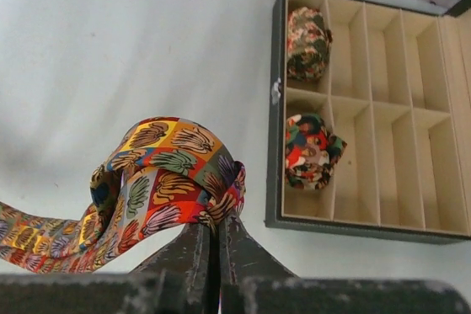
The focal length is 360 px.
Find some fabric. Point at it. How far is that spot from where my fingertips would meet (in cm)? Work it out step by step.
Where the fingertips would meet: pixel (214, 213), depth ≈ 14.9 cm
Fabric: pixel (316, 147), depth ≈ 40.9 cm
Ahead = object depth − fingertip depth = 40.9 − 14.9 = 26.0 cm
Right of the fingertips ≈ 11.3 cm
Down from the fingertips ≈ -4.2 cm
Total distance = √(ahead² + right² + down²) = √(26.0² + 11.3² + (-4.2)²) = 28.7 cm
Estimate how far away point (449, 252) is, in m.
0.471
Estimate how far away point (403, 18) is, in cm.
53.0
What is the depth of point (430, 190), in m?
0.488
